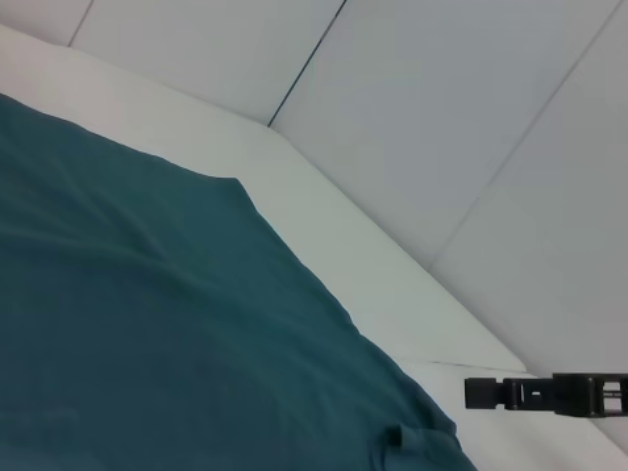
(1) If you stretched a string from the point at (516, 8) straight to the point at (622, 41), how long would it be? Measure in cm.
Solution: 14.9 cm or so.
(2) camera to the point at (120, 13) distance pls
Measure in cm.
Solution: The camera is 95.9 cm from the point at (120, 13).
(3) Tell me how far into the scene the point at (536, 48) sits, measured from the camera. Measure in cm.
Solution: It's 99.5 cm away.
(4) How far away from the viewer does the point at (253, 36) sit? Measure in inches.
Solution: Around 44.2 in.
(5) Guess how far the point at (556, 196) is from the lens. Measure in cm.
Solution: It's about 95.6 cm away.
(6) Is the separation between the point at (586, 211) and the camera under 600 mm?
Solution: No
